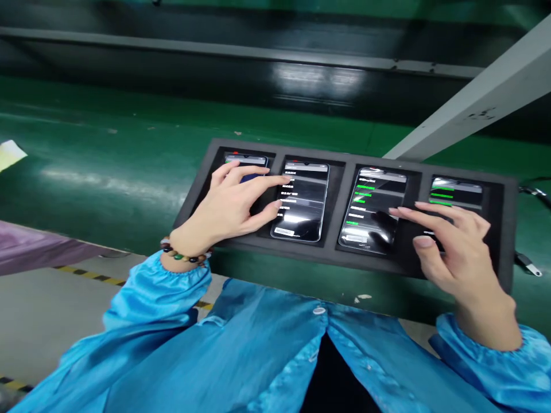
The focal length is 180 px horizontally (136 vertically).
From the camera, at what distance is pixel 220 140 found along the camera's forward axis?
32.0cm

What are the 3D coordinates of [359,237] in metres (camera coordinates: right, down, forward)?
(0.128, 0.063, 0.262)

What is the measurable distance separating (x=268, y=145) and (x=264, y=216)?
0.570 ft

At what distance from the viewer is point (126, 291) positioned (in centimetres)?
26.7

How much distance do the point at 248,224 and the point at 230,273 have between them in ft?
0.661

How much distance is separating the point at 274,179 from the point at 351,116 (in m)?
0.338

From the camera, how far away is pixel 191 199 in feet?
1.006

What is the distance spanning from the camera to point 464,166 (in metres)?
0.378

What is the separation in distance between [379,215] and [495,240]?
154mm

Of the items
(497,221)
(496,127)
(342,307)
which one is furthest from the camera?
(496,127)

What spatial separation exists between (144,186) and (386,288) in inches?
22.95

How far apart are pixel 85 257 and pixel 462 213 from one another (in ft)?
6.267

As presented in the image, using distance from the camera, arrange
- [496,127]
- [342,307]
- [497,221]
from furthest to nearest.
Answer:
[496,127], [342,307], [497,221]

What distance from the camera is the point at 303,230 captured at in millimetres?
280

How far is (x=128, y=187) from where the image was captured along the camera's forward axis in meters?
0.444

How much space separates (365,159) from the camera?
276mm

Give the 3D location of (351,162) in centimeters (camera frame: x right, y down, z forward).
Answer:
(12.3, -9.5, 27.7)

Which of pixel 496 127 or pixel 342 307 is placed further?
pixel 496 127

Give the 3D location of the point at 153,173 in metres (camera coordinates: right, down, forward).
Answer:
(-0.283, -0.102, 0.443)

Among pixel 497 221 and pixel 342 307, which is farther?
pixel 342 307

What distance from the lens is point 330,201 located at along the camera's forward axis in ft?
0.940

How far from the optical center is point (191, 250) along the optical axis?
248 mm
